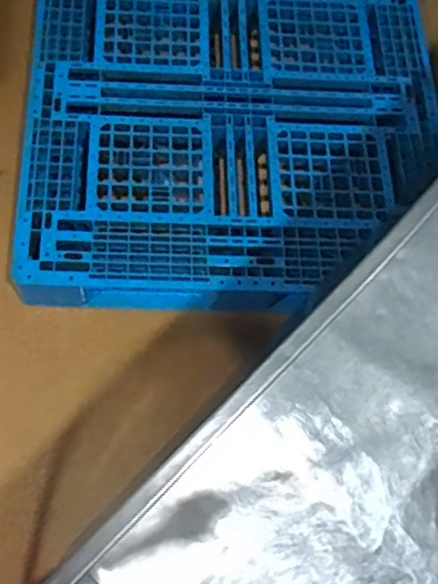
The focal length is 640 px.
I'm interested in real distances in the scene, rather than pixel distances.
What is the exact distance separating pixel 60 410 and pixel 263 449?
494 millimetres

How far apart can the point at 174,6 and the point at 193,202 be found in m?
0.68

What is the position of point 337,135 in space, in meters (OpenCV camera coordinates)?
(0.324, -0.431, 1.792)

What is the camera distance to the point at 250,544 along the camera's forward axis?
1410 millimetres

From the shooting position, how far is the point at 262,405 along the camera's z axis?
58.22 inches

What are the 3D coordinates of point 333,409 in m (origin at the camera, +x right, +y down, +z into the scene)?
(0.258, 0.267, 1.500)

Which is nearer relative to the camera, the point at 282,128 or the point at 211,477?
the point at 211,477

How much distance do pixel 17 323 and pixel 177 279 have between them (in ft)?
1.43

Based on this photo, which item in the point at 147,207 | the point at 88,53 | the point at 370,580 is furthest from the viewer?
the point at 88,53

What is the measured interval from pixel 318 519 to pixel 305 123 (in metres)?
1.02

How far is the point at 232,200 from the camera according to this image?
169.4cm

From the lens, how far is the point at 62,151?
1.66 meters

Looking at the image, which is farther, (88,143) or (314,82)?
(314,82)

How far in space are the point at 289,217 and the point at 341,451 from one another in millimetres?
589

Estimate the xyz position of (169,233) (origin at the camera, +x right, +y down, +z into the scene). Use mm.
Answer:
(-125, -148, 1600)

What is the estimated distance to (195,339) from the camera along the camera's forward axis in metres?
1.61

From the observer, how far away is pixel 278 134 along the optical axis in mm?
1765

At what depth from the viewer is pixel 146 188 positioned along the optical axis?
65.54 inches

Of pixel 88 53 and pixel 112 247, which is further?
pixel 88 53

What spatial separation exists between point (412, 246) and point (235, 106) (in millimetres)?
603

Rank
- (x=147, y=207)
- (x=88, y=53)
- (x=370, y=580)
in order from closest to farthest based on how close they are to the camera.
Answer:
(x=370, y=580) → (x=147, y=207) → (x=88, y=53)

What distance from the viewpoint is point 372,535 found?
1.44m

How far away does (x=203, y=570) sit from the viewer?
54.69 inches
